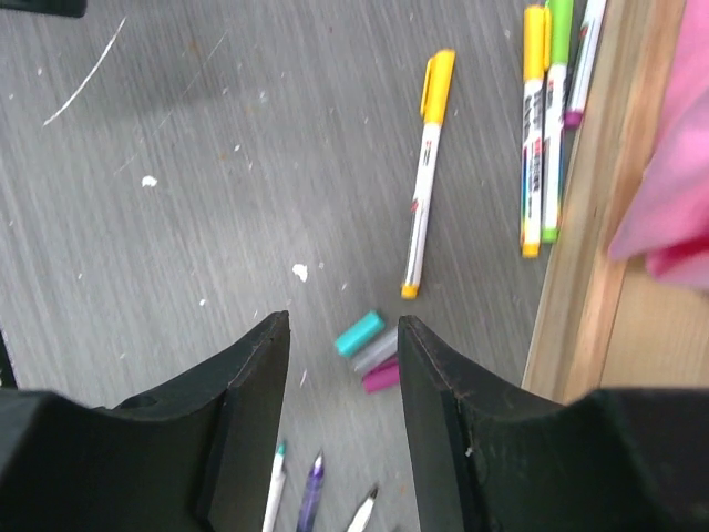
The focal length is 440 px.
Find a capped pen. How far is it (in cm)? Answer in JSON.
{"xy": [421, 211], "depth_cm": 24.9}
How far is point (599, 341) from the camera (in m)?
0.209
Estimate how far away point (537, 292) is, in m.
0.260
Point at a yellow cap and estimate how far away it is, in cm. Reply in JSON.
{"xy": [440, 83], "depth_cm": 24.4}
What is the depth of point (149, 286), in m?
0.265
